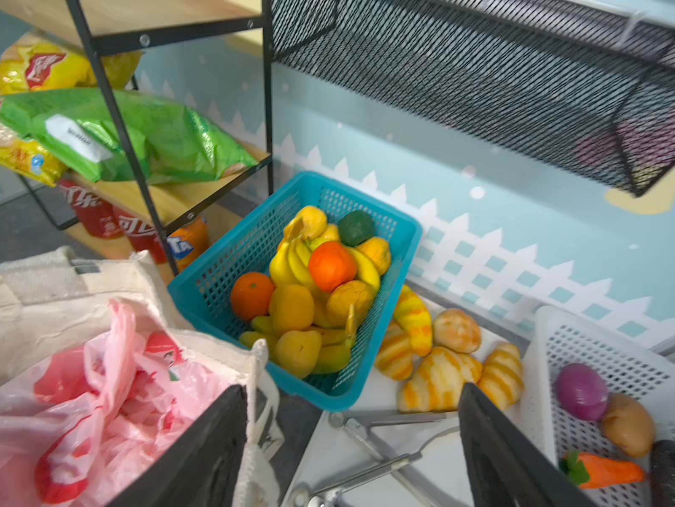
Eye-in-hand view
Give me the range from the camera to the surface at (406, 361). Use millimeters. 420
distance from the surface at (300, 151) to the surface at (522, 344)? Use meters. 0.544
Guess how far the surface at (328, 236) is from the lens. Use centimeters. 52.9
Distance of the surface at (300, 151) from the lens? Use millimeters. 564
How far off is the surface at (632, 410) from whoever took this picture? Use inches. 15.8
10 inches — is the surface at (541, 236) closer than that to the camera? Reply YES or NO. NO
